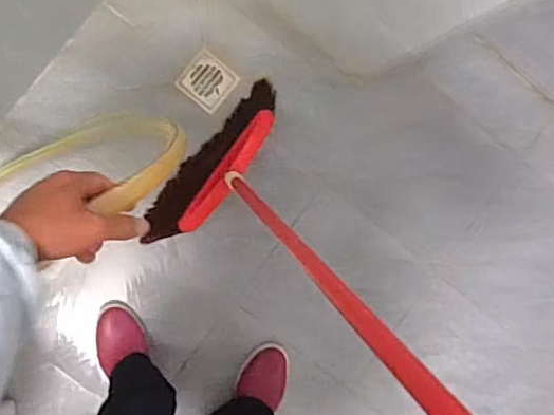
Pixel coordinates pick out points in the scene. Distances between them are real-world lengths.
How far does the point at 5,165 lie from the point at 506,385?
112.5 centimetres

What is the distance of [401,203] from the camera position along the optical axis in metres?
1.307

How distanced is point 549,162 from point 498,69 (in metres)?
0.238

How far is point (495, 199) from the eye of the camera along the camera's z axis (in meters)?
1.359

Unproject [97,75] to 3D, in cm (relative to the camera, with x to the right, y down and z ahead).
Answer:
(-34.3, -25.3, 116.3)

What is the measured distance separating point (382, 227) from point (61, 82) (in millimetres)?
700

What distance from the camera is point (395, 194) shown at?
1.300 metres

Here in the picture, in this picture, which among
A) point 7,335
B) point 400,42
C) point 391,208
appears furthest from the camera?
point 391,208

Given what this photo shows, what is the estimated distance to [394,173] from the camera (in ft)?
4.242

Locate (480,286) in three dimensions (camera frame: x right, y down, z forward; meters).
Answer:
(0.437, 0.170, 1.365)

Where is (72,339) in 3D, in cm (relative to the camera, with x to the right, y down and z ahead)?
(-39.2, 25.3, 118.0)

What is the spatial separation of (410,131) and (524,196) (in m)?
0.310

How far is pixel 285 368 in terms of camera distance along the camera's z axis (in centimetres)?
124.3

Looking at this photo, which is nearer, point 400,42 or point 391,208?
point 400,42

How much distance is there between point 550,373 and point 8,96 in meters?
1.255

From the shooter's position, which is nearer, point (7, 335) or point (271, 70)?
point (7, 335)

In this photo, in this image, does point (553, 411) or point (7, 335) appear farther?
point (553, 411)

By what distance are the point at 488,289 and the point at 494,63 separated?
481 mm

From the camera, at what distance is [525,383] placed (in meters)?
1.378

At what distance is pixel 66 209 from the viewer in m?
0.454

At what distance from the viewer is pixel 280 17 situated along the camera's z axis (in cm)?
119.1

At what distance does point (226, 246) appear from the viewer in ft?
4.134

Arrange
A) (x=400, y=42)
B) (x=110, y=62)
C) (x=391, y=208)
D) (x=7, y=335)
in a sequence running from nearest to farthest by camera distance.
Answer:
(x=7, y=335) → (x=400, y=42) → (x=110, y=62) → (x=391, y=208)
